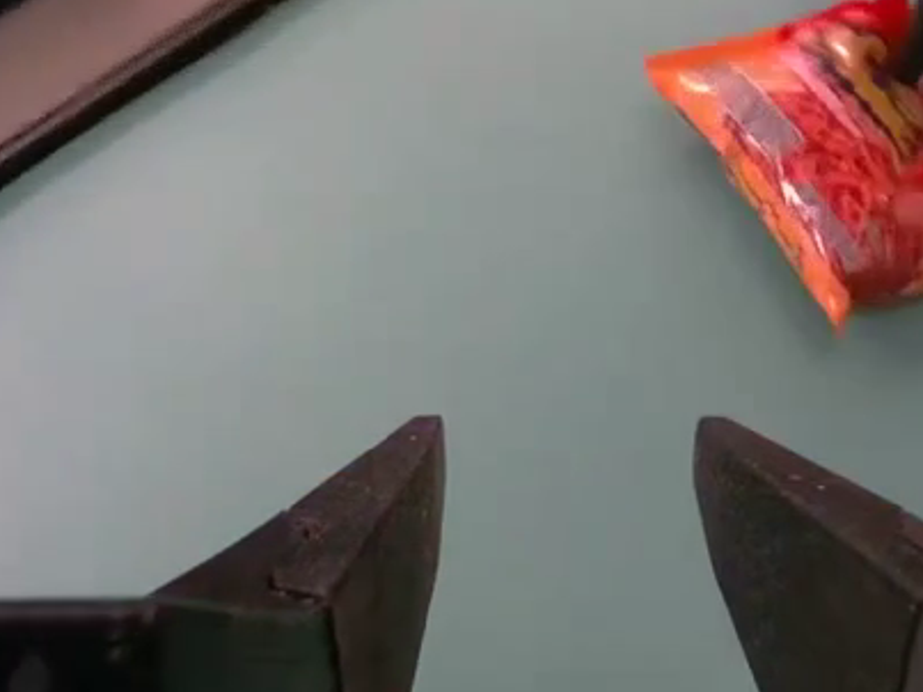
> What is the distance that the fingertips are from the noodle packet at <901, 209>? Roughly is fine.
20 centimetres away.
